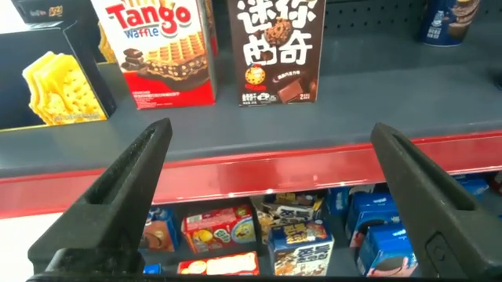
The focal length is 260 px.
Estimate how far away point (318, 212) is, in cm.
51.2
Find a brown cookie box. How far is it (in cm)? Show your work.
Location: (279, 48)
Opposite edges: (234, 53), (320, 53)
Apparent size = 320 - 234 = 86 px
Real size ~ 8.9 cm
Depth = focal length * real size / apparent size = 260 * 8.9 / 86 = 26.9 cm
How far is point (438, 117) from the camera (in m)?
0.270
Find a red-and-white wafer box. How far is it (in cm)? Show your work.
Location: (161, 47)
Opposite edges: (115, 55), (208, 47)
Apparent size = sqrt((208 - 115)**2 + (55 - 47)**2) = 93 px
Real size ~ 9.9 cm
Depth = focal length * real size / apparent size = 260 * 9.9 / 93 = 27.7 cm
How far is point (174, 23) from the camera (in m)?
0.251
